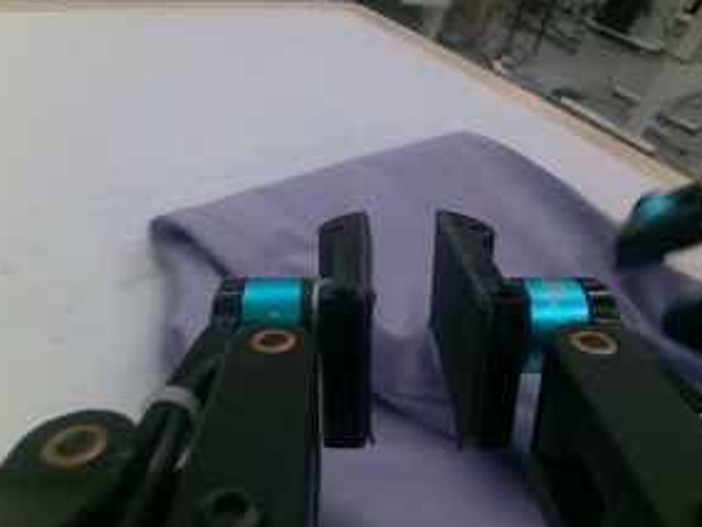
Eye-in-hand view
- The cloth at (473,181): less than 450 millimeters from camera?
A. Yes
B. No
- A
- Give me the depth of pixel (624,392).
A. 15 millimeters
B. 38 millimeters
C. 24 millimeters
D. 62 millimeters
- D
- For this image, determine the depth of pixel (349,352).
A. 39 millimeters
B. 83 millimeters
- B
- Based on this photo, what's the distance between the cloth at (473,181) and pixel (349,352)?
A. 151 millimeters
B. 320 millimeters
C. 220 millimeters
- C
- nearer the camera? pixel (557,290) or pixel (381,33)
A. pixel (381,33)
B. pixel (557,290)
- B
